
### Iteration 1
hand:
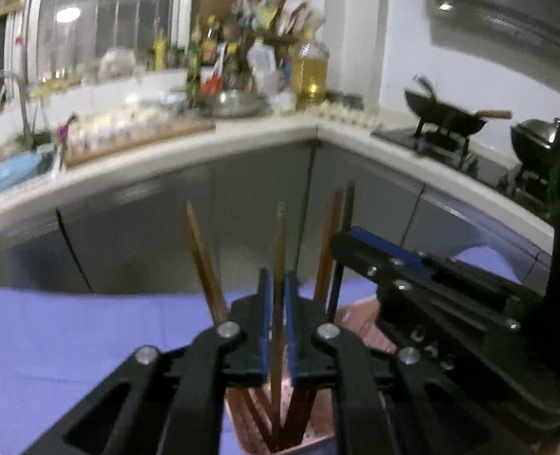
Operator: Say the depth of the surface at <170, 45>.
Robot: Approx. 806 mm.
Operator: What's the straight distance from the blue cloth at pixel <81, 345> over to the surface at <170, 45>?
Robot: Approx. 1069 mm.
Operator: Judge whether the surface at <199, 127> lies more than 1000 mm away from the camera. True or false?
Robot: False.

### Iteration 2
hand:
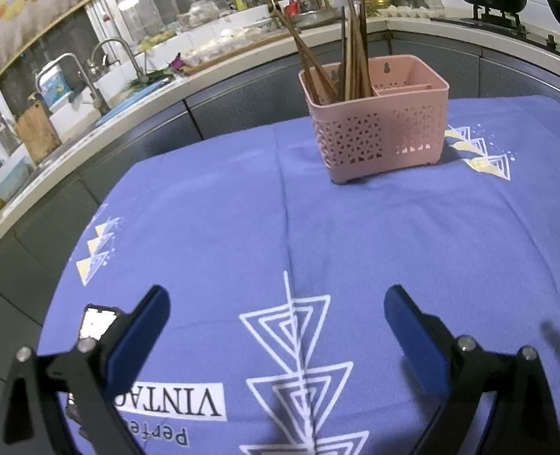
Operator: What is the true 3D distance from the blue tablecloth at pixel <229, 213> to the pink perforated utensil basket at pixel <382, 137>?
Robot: Approx. 206 mm.
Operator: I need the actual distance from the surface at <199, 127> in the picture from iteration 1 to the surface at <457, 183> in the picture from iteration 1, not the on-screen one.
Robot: Approx. 651 mm.
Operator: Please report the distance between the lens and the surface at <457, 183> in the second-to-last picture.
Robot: Approx. 518 mm.
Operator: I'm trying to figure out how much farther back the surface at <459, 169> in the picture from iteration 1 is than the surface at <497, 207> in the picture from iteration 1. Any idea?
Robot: Approx. 111 mm.
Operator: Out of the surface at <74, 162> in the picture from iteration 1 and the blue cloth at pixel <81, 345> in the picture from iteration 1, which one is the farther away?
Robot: The surface at <74, 162> in the picture from iteration 1.
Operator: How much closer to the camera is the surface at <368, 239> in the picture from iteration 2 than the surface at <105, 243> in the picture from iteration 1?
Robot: 232 mm.
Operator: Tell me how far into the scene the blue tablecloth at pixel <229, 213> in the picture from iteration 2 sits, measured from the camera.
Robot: Approx. 328 mm.
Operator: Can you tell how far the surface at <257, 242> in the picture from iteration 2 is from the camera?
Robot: Approx. 285 mm.
